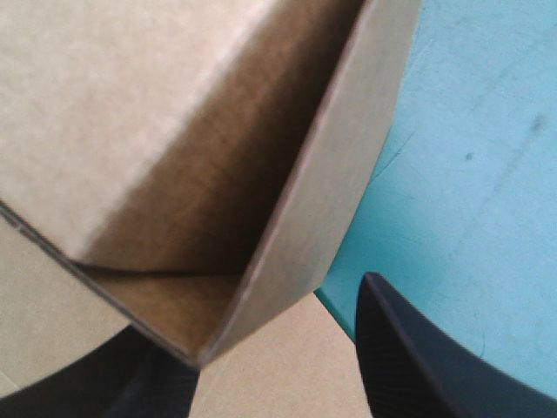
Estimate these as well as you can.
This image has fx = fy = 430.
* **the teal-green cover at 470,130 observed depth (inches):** 9.3
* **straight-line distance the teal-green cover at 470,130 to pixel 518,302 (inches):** 3.7
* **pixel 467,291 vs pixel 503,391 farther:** pixel 467,291
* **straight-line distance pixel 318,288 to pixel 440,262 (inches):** 2.7
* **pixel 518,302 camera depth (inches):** 8.9
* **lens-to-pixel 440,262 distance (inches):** 9.3
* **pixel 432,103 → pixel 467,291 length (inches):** 4.1
